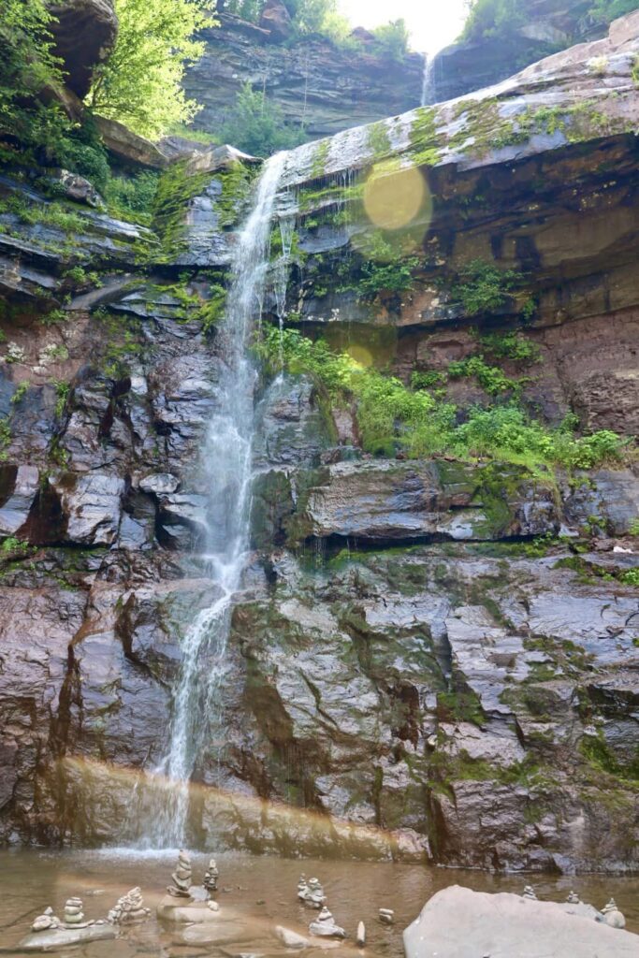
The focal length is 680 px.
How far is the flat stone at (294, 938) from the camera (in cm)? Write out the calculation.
Endpoints: (274, 929), (309, 945)
True span ≈ 26.3 cm
Span in pixels = sqrt((309 - 274)^2 + (945 - 929)^2) = 38 px
Depth = focal length * true span / span in pixels = 680 * 26.3 / 38 = 470.6 cm
